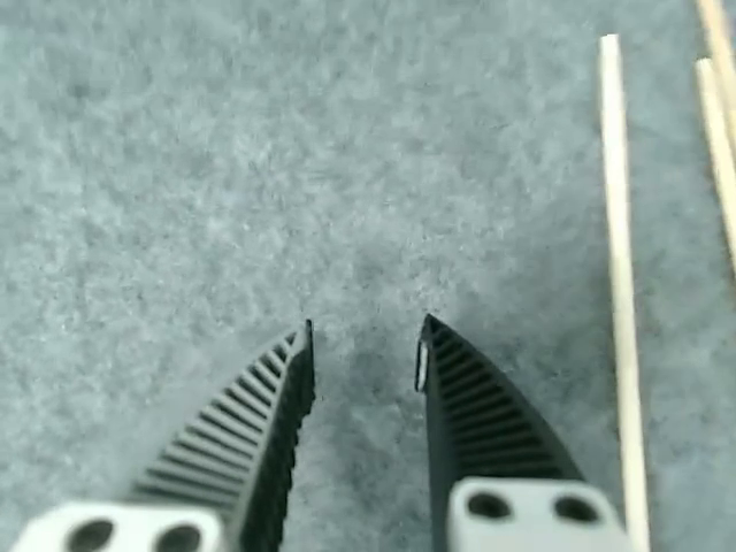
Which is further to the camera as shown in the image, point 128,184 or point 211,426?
point 128,184

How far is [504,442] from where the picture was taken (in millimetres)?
90

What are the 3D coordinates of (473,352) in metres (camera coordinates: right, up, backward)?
(0.025, -0.018, -0.115)

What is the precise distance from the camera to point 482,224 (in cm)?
15.8

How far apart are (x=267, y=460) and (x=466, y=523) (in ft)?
0.12

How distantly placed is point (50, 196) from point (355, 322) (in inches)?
3.69

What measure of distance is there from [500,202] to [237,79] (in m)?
0.09

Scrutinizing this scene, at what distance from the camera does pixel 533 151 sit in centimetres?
16.4

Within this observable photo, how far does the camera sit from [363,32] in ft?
0.54

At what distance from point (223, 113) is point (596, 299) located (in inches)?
4.89

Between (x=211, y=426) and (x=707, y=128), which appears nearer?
(x=211, y=426)

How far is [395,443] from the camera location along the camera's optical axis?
14.2 cm

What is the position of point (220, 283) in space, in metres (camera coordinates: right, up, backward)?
(-0.038, -0.003, -0.145)

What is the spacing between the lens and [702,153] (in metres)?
0.17

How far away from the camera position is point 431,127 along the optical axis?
6.38 inches

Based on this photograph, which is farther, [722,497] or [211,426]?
[722,497]

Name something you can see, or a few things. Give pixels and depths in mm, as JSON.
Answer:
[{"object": "chopstick", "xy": [620, 289], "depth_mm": 158}]

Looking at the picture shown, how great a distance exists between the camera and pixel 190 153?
15.2cm
